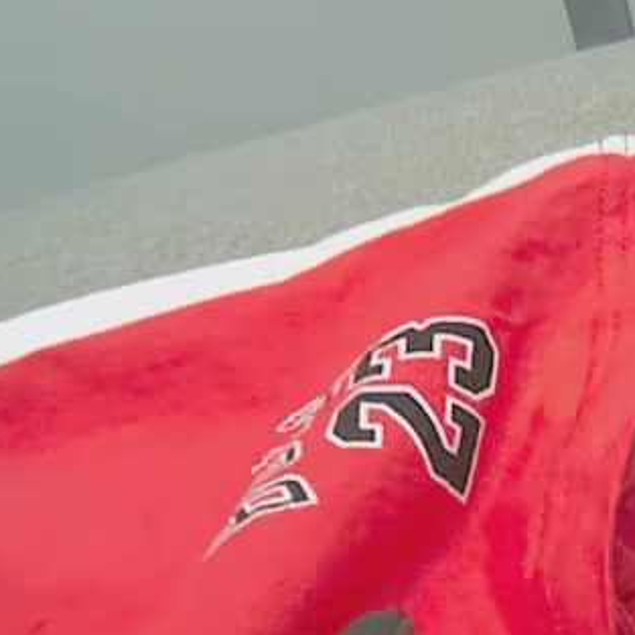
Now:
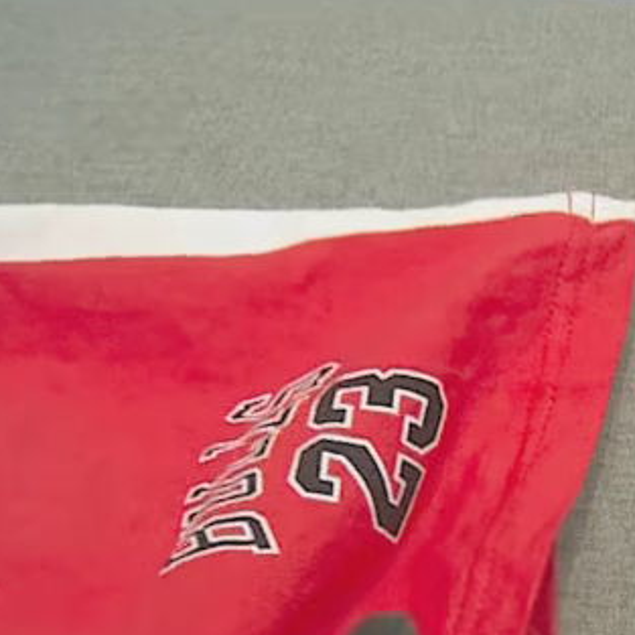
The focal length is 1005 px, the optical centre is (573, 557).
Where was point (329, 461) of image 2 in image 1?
[369, 411]
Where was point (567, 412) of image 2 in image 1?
[632, 333]
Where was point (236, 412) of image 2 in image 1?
[287, 422]
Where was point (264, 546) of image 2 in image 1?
[303, 500]
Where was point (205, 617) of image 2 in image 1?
[243, 582]
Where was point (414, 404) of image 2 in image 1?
[459, 348]
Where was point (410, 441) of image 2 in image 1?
[460, 385]
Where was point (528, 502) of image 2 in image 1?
[600, 419]
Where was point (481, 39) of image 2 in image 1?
[506, 89]
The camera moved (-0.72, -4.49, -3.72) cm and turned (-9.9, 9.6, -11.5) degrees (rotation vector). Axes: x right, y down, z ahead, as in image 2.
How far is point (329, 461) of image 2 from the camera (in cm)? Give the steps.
Same point in image 1: (369, 411)
Lens distortion: small
Corrected for the turn = (369, 411) rotated by (9.9, -9.6, 11.5) degrees = (228, 156)
Shift in y = 156 - 461 = -305 px
Pixels from centre = 156 - 557 = -401 px
Depth = (focal length * move down - pixels from centre * move ahead) / shift = (1005 * (-4.49) - (-401) * (-3.72)) / (-305) = (-4512.45 - 1491.72) / (-305) = -6004.17 / (-305) = 19.7 cm
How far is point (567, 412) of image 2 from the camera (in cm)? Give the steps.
Same point in image 1: (632, 333)
Lens distortion: small
Corrected for the turn = (632, 333) rotated by (9.9, -9.6, 11.5) degrees = (527, 142)
Shift in y = 142 - 412 = -270 px
Pixels from centre = 142 - 557 = -415 px
Depth = (focal length * move down - pixels from centre * move ahead) / shift = (1005 * (-4.49) - (-415) * (-3.72)) / (-270) = (-4512.45 - 1543.8) / (-270) = -6056.25 / (-270) = 22.4 cm
